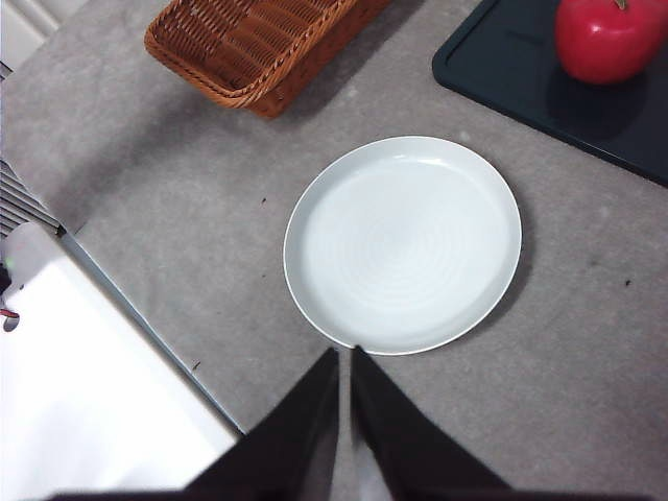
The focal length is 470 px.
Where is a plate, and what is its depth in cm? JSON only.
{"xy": [402, 245], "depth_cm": 37.4}
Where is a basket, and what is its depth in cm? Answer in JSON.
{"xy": [248, 52], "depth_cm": 51.9}
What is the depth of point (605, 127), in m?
0.363
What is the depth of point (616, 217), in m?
0.338
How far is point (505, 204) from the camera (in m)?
0.352
